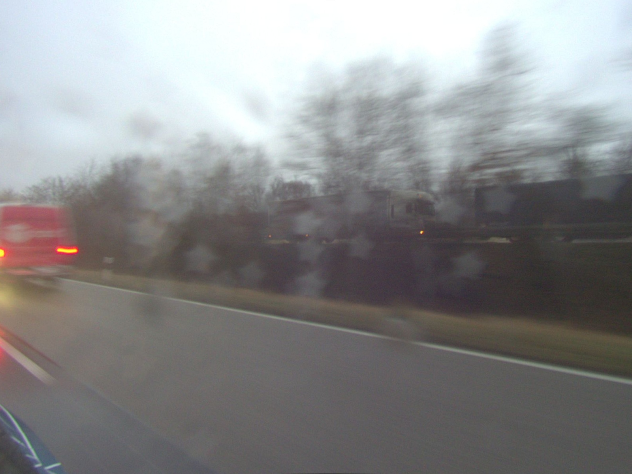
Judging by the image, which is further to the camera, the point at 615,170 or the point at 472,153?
the point at 472,153

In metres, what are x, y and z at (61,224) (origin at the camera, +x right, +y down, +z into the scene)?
(-7.05, -0.33, 11.26)

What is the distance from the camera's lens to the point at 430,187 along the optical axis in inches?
544

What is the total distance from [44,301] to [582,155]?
14.0 metres

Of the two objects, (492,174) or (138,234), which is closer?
(492,174)

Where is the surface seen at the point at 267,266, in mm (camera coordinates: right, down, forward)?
(-1865, 1125, 15310)

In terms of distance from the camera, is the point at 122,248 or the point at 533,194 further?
the point at 122,248

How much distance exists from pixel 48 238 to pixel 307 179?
32.3 feet

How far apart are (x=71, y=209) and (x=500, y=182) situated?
39.9 ft

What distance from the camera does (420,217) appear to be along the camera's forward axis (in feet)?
45.1

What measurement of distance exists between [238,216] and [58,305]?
322 inches

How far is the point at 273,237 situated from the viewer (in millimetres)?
15136

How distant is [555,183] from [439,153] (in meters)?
5.22

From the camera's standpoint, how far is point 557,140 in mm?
9308

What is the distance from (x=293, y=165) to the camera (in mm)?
17537

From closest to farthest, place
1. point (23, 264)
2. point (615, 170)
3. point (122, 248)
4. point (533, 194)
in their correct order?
point (615, 170) < point (23, 264) < point (533, 194) < point (122, 248)

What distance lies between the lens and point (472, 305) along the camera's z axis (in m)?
12.8

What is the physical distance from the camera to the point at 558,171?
9458 mm

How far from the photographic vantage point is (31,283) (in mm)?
10665

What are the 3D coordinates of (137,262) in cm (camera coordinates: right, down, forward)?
(-991, 138, 2240)

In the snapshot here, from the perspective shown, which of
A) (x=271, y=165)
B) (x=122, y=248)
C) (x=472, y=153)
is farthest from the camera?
(x=122, y=248)

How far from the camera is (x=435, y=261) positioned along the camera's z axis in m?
11.1

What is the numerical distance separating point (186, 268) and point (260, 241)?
5.30 m
